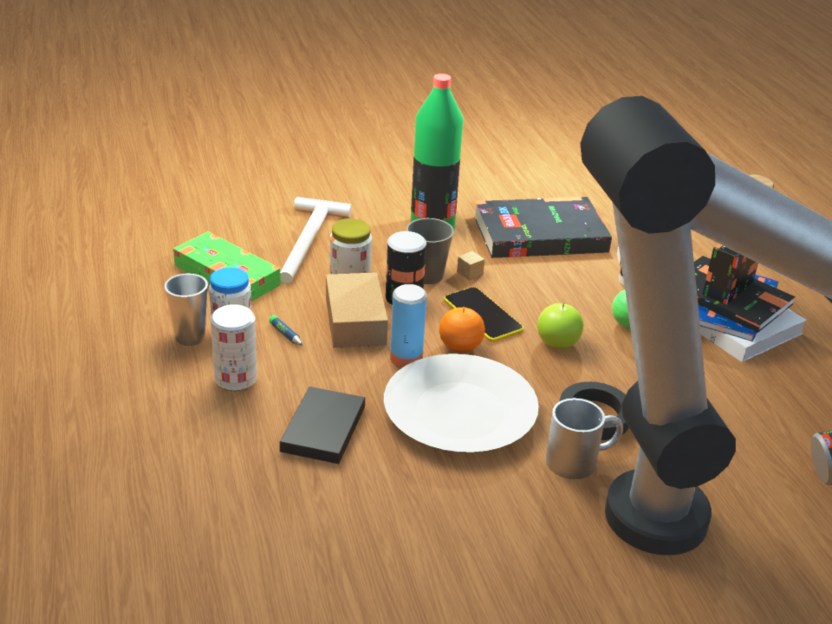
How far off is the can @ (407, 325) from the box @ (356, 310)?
0.13 metres
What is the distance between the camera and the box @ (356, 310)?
1.82 metres
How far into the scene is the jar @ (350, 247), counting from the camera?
1.93 metres
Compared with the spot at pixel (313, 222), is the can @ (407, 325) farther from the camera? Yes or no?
no
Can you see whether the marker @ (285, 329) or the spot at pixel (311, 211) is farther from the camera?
the spot at pixel (311, 211)
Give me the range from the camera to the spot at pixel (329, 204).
2.17 metres
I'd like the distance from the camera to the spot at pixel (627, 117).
1.17 metres
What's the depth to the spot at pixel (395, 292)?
1.72 metres
